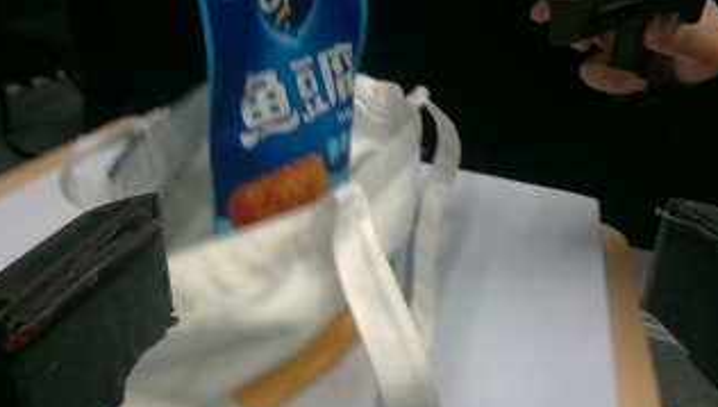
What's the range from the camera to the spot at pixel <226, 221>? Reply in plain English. Looking through the camera, the spot at pixel <226, 221> is about 27.1 centimeters away.
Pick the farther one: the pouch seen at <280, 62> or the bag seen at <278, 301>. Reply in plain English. Of the pouch seen at <280, 62> and the bag seen at <278, 301>, the camera is farther from the pouch.
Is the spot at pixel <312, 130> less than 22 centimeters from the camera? no
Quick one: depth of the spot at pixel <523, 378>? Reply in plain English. Seen from the camera, the spot at pixel <523, 378> lies at a depth of 30.5 centimeters.
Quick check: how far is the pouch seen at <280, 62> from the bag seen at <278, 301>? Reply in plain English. The distance of the pouch seen at <280, 62> from the bag seen at <278, 301> is about 13.6 centimeters.
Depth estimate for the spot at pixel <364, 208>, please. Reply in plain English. The spot at pixel <364, 208> is at a depth of 24.4 centimeters.
